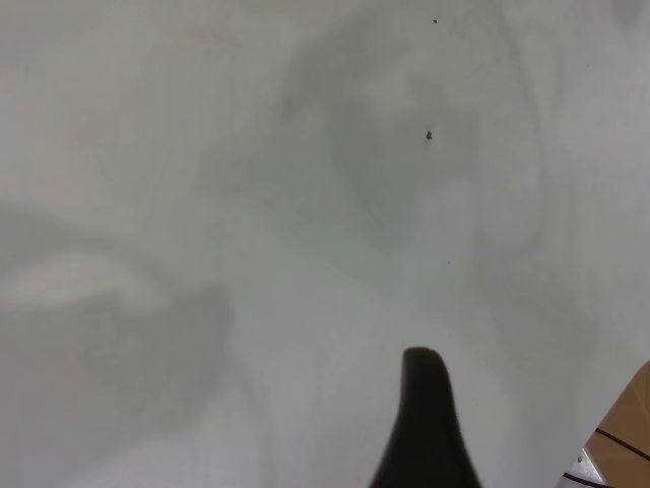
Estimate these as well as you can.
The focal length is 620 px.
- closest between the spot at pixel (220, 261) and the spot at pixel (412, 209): the spot at pixel (220, 261)
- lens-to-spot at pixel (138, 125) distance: 11 inches
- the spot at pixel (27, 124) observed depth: 10 inches
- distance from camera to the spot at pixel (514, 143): 16 inches
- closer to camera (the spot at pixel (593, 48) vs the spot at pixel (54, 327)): the spot at pixel (54, 327)
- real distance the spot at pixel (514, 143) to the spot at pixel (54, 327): 11 inches
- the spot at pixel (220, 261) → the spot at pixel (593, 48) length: 12 inches
